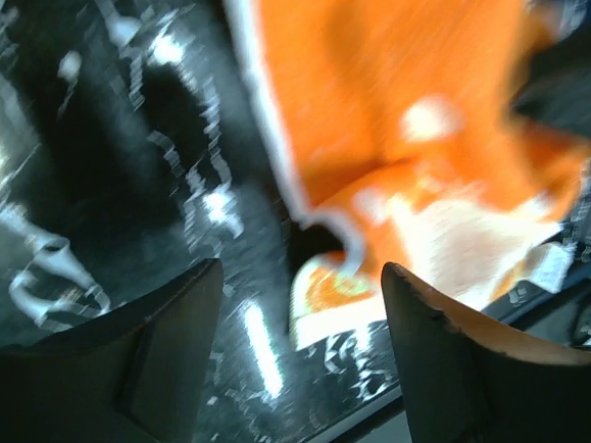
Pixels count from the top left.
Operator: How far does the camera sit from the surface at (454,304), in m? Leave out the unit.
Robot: 0.10
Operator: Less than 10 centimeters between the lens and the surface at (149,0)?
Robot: No
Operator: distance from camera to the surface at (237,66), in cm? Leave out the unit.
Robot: 15
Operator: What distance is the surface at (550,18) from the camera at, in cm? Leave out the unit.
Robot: 22
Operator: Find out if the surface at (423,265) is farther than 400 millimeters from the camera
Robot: No
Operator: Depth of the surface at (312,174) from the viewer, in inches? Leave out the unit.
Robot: 7
